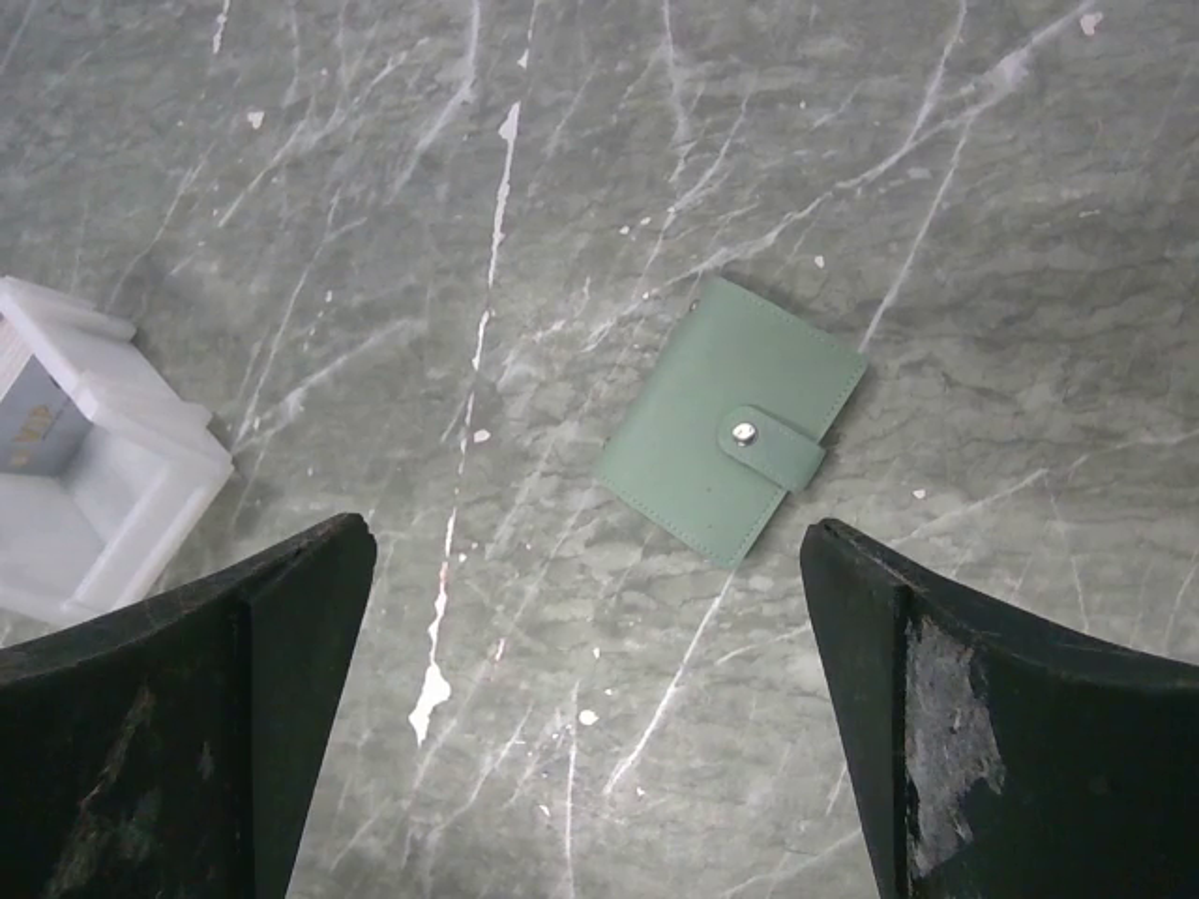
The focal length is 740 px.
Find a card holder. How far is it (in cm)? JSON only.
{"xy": [746, 388], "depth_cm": 31.3}
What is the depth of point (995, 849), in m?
0.077
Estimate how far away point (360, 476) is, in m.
0.386
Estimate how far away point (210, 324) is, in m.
0.436
